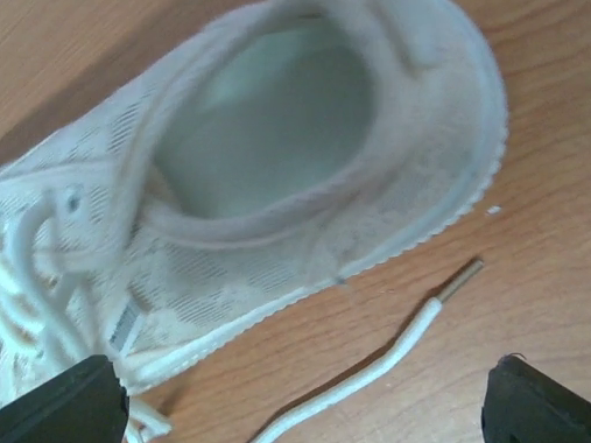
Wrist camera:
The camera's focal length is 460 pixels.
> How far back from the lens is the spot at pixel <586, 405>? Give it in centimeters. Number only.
6.8
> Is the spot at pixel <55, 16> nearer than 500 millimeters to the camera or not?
yes
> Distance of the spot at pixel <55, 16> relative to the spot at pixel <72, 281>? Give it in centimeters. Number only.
12.2
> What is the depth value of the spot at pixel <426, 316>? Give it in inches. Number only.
6.2
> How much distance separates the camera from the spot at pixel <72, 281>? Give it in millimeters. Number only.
134
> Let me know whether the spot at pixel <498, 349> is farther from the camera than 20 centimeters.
no
